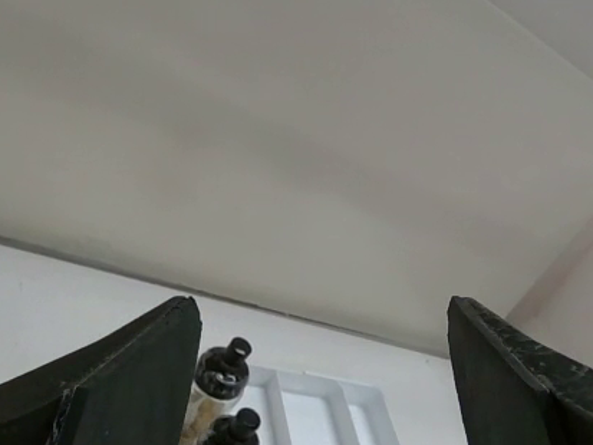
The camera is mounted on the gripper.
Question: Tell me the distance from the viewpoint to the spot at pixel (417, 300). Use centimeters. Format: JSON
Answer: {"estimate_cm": 100.5}

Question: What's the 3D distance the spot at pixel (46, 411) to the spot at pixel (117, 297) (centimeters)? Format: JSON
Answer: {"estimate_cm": 72.6}

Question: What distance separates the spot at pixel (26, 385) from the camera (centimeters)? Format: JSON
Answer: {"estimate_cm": 9.0}

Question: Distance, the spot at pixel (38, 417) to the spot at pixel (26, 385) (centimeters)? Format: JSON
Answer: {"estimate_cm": 1.8}

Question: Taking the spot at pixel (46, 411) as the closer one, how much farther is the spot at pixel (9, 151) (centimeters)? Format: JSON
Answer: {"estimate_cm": 62.6}

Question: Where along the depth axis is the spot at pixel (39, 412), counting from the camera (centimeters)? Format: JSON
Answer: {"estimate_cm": 7.5}

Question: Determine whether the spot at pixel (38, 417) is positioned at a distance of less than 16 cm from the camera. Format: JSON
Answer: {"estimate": true}

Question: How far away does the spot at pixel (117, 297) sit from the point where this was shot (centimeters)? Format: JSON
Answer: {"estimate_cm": 76.9}

